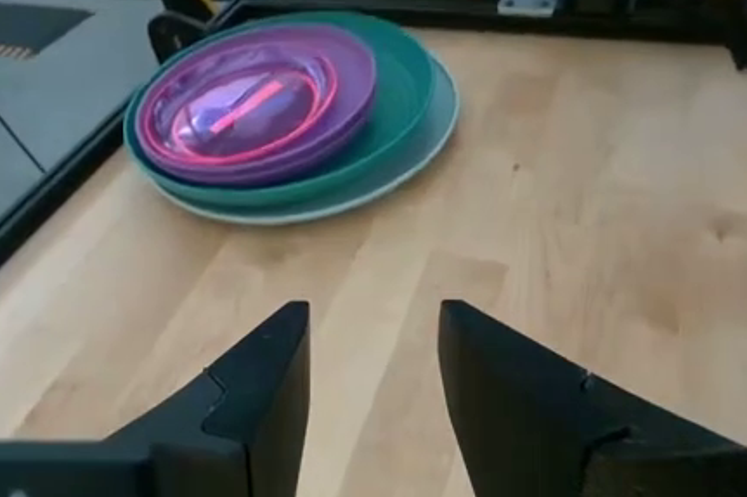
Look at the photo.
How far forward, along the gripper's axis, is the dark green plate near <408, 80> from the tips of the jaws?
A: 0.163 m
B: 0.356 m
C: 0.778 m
B
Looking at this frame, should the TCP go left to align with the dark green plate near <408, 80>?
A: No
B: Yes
A
